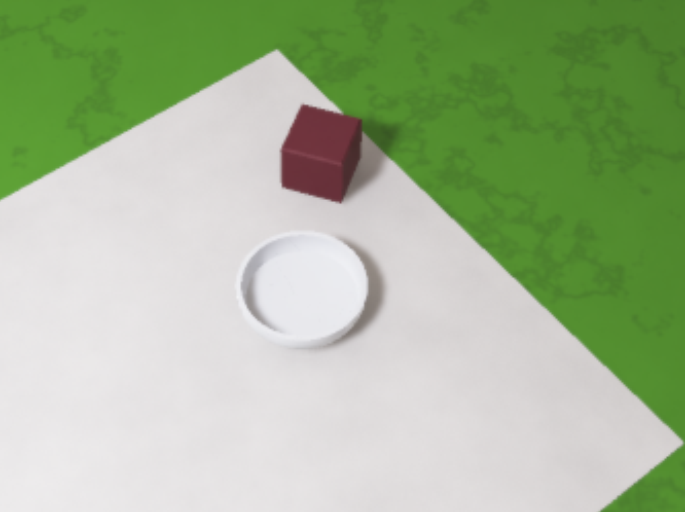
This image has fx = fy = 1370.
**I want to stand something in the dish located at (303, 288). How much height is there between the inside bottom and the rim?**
0.4 inches

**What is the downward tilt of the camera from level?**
55 degrees

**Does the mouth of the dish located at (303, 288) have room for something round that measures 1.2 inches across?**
Yes

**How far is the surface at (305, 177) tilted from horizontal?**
90 degrees

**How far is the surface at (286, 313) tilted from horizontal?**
0 degrees

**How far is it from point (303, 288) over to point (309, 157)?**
2.6 inches

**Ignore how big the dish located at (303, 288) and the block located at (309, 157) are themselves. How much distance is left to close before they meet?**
1.2 inches

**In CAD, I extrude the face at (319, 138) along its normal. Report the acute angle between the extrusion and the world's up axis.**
0 degrees

